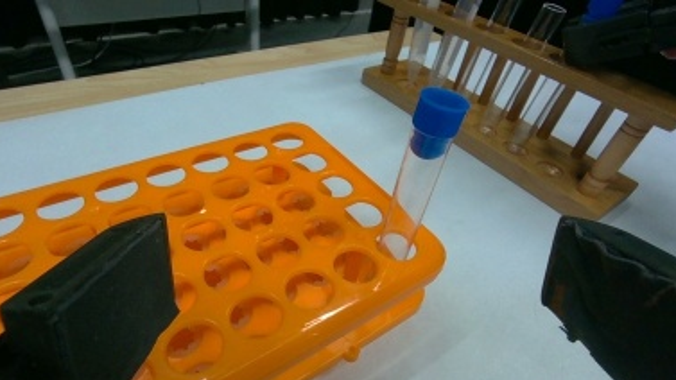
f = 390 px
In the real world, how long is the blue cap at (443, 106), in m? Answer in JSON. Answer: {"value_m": 0.023}
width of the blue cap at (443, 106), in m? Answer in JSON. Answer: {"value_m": 0.014}
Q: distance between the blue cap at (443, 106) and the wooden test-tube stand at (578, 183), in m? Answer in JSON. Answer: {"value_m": 0.215}
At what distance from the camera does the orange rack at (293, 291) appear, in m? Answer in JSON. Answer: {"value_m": 0.150}
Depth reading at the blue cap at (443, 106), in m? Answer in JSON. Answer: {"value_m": 0.120}
